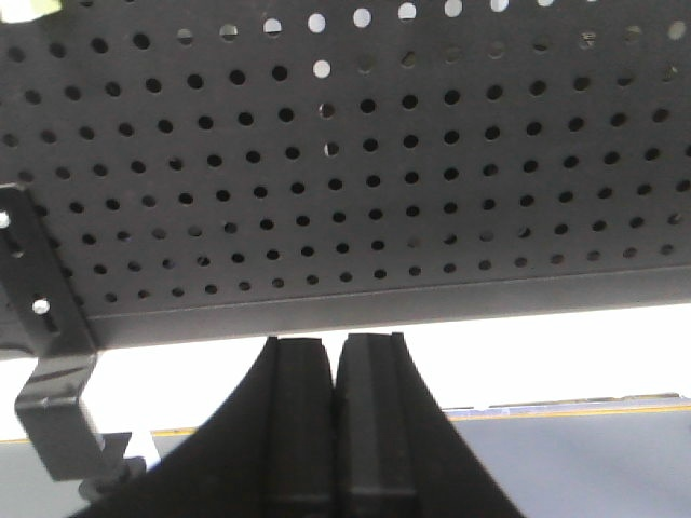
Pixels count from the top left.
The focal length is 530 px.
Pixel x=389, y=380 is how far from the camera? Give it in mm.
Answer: 90 millimetres
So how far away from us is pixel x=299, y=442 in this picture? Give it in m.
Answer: 0.077 metres
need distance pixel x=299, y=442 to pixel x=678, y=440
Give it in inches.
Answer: 52.1 inches
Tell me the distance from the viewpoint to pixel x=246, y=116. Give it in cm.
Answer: 21.1 centimetres
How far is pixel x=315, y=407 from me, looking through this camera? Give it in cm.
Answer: 8.5 centimetres
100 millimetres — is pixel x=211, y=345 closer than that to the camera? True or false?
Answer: false
